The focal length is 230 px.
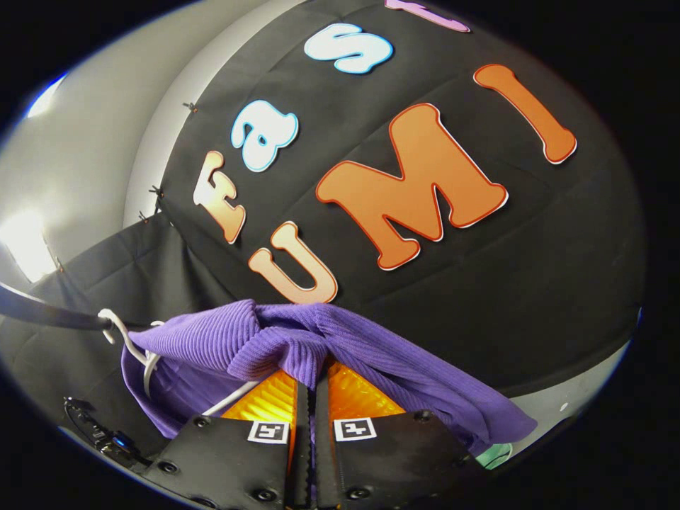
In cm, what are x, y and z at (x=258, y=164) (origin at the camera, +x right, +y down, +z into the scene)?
(-23.1, -30.8, 59.4)

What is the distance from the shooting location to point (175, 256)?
0.97 metres

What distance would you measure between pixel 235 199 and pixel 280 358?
27.70 inches

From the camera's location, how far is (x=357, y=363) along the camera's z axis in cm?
12.5

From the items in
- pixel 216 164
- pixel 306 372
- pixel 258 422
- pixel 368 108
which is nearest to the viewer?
pixel 258 422

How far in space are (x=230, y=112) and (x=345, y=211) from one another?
57.8cm

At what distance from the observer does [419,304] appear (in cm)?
58.5

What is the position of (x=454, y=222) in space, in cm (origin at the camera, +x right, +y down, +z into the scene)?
(25.7, -8.1, 45.6)

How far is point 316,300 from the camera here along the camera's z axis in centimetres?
71.3

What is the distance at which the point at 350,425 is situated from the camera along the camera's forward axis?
2.45 inches

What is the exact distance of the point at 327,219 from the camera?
567 millimetres

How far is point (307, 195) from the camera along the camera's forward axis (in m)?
0.56

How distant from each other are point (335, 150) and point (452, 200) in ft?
0.98

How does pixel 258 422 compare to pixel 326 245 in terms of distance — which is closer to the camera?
pixel 258 422

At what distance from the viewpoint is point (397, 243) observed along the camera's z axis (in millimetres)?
525

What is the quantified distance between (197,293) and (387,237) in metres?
0.98

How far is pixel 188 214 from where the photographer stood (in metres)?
0.84

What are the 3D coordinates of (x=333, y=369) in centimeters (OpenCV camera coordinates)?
(-0.1, 7.3, 11.3)

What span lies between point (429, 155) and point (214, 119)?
2.453 feet

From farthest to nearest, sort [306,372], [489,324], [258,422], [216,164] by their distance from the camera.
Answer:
[216,164] → [489,324] → [306,372] → [258,422]

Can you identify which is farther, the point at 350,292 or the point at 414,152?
the point at 350,292

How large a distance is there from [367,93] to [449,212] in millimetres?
364
